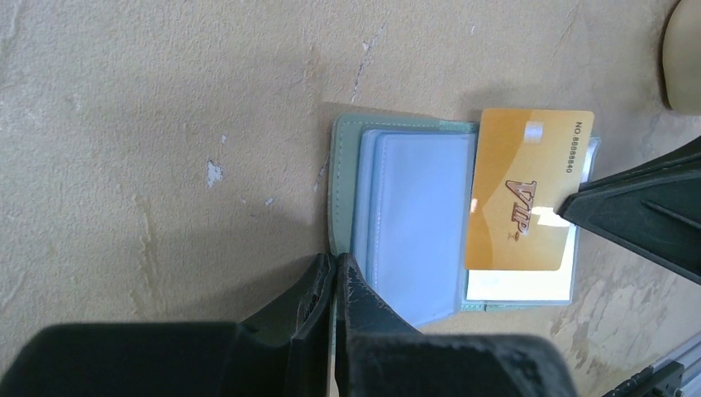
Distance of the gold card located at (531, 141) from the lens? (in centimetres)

Around 17.2 cm.

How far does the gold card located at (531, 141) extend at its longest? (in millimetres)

It measures roughly 82 mm.

